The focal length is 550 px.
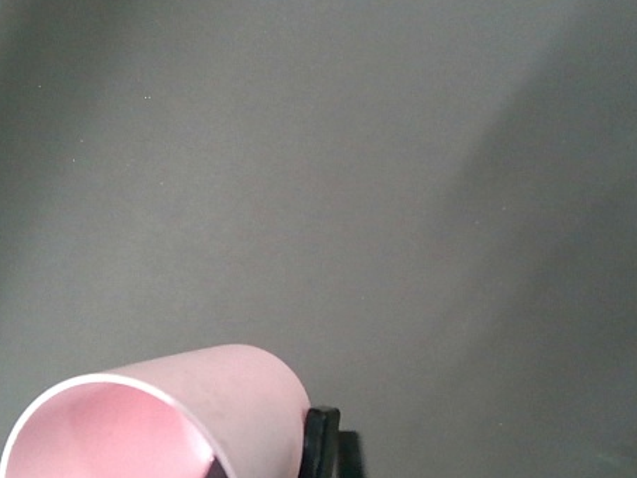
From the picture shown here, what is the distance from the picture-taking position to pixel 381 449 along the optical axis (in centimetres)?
58.6

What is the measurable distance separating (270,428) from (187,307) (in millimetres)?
448

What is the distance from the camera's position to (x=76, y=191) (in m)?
0.561

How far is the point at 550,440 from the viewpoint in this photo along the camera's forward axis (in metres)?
0.554

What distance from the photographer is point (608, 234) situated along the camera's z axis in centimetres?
50.6

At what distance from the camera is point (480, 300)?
0.533 m

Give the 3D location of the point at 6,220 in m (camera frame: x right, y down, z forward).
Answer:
(-0.335, -0.020, 0.580)

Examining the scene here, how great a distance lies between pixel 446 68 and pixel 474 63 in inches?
0.94

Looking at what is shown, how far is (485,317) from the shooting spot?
537 mm

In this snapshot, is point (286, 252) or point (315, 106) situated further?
point (286, 252)

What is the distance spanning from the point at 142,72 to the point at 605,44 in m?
0.409

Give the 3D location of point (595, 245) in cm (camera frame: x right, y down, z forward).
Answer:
(25.9, 0.6, 51.0)

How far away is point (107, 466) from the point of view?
0.176m

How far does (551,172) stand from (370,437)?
0.331 m

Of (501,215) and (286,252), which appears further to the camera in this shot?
(286,252)

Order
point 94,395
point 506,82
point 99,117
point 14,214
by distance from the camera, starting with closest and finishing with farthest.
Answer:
point 94,395 < point 506,82 < point 99,117 < point 14,214

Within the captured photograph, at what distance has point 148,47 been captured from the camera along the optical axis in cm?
51.4

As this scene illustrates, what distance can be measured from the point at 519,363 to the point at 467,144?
0.740 ft

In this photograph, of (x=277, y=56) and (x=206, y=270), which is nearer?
(x=277, y=56)

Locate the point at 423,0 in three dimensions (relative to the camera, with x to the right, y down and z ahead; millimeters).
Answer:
(90, -202, 477)

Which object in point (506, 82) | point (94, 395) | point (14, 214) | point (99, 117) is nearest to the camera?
point (94, 395)

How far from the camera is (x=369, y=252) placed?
0.536 meters

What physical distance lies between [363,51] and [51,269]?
0.397 meters
